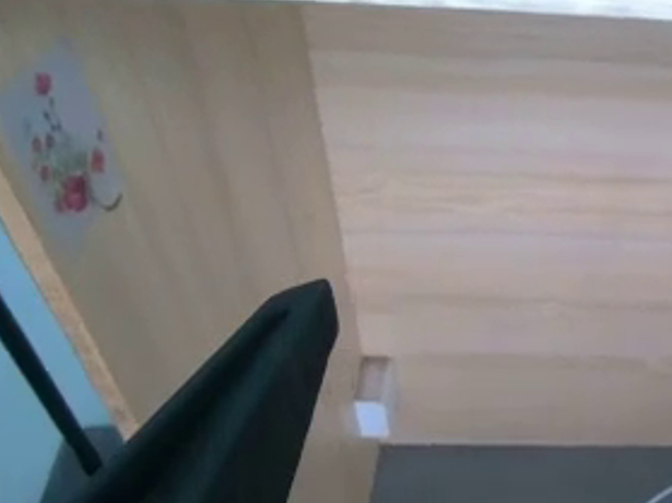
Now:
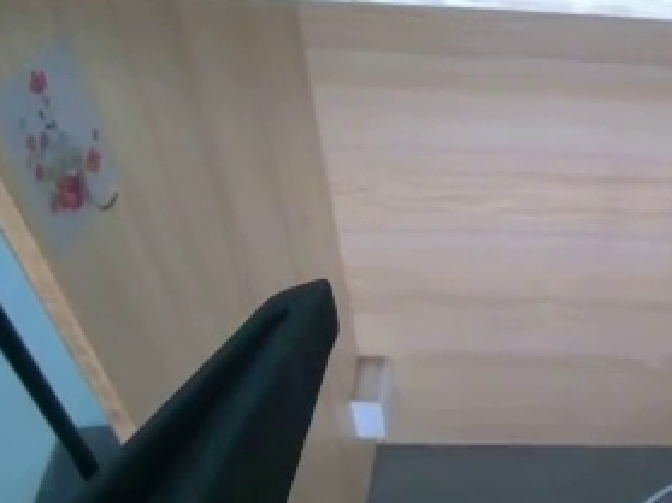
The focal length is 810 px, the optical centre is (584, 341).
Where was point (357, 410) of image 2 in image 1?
[361, 410]
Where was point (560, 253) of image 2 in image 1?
[563, 254]
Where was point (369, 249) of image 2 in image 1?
[374, 249]
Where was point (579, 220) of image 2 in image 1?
[582, 220]
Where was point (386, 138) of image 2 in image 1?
[390, 139]
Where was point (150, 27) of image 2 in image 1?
[154, 30]
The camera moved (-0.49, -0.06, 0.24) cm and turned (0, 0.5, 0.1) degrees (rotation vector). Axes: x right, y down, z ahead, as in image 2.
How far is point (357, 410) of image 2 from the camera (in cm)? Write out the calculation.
In image 1: (361, 410)
Lens distortion: small
Corrected for the turn = (361, 410) rotated by (0, -0.5, -0.1) degrees = (353, 411)
Shift in x = 353 - 357 = -4 px, too small to triangulate
Depth by eye ~ 103.6 cm
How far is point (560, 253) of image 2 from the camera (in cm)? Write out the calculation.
In image 1: (563, 254)
Lens distortion: small
Corrected for the turn = (563, 254) rotated by (0, -0.5, -0.1) degrees = (556, 254)
Shift in x = 556 - 560 = -4 px, too small to triangulate
Depth by eye ~ 97.6 cm
